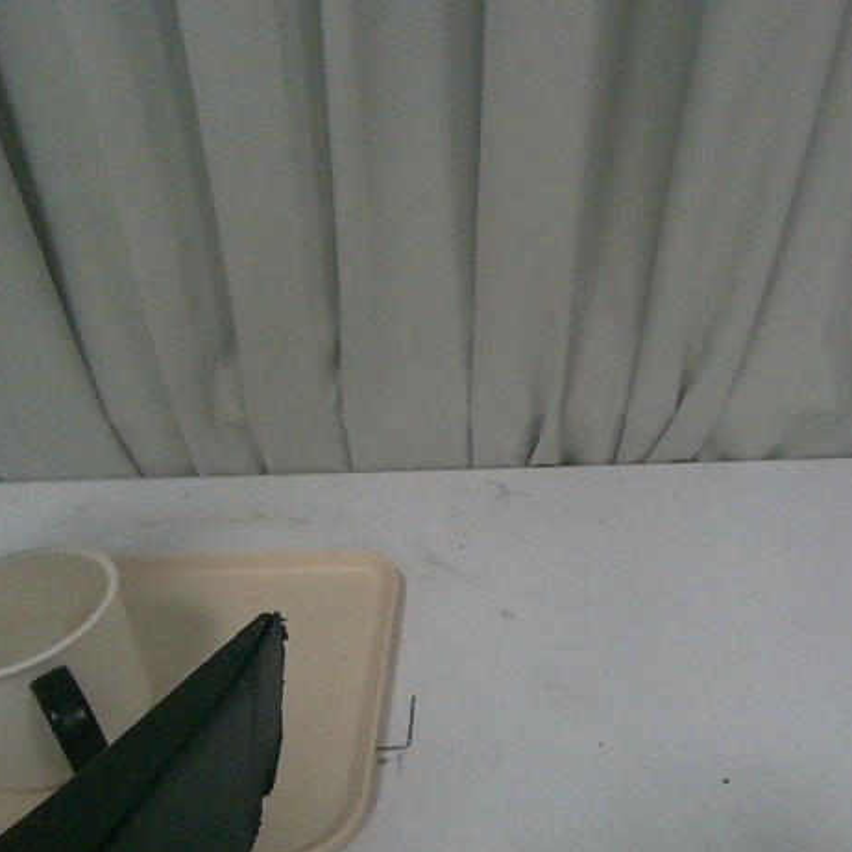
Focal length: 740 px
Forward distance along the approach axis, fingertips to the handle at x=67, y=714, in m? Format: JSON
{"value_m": 0.141}
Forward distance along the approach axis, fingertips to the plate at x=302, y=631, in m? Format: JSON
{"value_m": 0.267}
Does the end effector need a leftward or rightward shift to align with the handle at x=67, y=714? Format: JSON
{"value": "left"}
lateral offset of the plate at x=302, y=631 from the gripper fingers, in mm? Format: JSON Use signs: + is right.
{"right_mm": -131}
